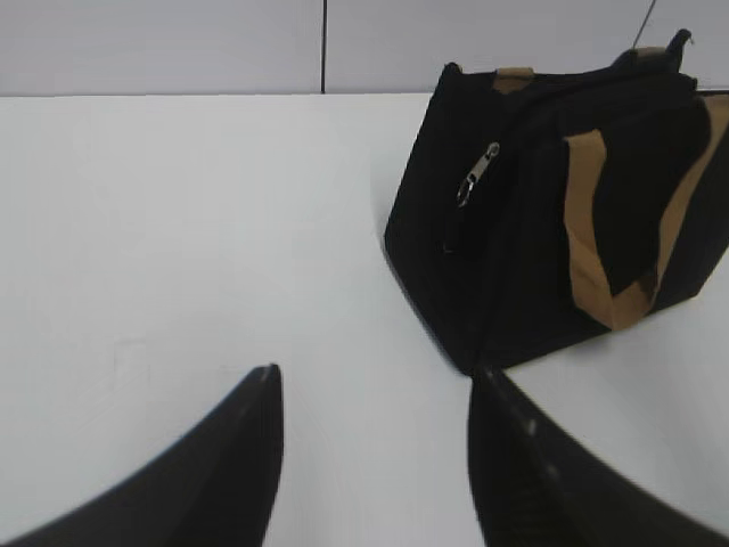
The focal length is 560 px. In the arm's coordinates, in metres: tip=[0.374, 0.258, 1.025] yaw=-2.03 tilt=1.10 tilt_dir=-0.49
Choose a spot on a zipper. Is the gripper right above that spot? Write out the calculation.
Zipper: at (477, 173)
Spot straight below the gripper: below the picture
Gap right in the picture ≈ 0.067 m
Gap up in the picture ≈ 0.205 m
Picture right, in the arm's axes = (cos(yaw), sin(yaw)) = (cos(-2.03), sin(-2.03)) = (-0.443, -0.896)
Picture up, in the arm's axes = (-sin(yaw), cos(yaw)) = (0.896, -0.443)
Move = gap right · picture right + gap up · picture up = 0.067 · (-0.443, -0.896) + 0.205 · (0.896, -0.443) = (0.154, -0.151) m
Goal = tip + move = (0.374, 0.258) + (0.154, -0.151) = (0.528, 0.107) m
Distance to move = √(0.154² + (-0.151)²) = 0.216 m
Lined up (within 0.02 m)? 0.216 ≥ 0.02, so no
